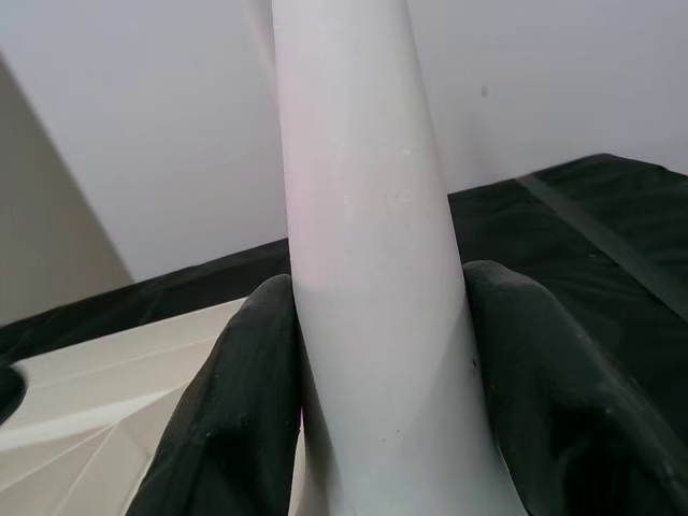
[request] How far is the leg at (x=364, y=215) located from point (x=295, y=427) (metres)?
[reply] 0.038
[request] Depth reading at the leg at (x=364, y=215) (metres)?
[reply] 0.073
[request] What is the depth value of point (x=295, y=427) (metres)?
[reply] 0.073
[request] Compute the depth of point (x=329, y=310) in camera coordinates. (in metres)
[reply] 0.074
[request] Point (x=416, y=411) — depth (metres)?
[reply] 0.069
